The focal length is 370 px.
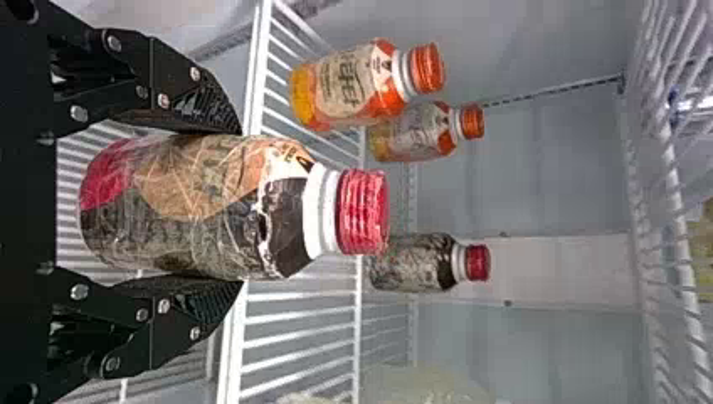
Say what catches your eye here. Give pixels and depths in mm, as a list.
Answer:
- dark bottle (416, 263): 376 mm

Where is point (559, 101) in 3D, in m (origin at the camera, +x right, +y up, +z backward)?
(0.264, 0.132, -0.487)

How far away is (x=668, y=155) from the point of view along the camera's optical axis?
0.912 ft

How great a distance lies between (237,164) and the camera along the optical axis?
131 mm

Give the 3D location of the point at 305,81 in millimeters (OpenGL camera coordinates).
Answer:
(-49, 103, -316)

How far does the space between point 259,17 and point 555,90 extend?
0.377 m

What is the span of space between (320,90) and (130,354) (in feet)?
0.812

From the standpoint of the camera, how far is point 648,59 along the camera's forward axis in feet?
0.975

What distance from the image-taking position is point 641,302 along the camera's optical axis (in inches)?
15.92

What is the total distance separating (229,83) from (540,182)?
0.437m

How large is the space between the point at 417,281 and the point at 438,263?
1.17 inches

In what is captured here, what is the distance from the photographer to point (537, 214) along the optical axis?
0.486 meters

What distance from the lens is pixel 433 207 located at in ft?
1.840

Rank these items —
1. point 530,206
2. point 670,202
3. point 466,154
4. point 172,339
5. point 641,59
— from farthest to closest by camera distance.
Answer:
1. point 466,154
2. point 530,206
3. point 641,59
4. point 670,202
5. point 172,339

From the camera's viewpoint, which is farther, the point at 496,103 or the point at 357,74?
the point at 496,103

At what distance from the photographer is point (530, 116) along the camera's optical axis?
20.01 inches

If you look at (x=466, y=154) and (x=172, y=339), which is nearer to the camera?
(x=172, y=339)

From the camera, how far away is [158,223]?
134 mm
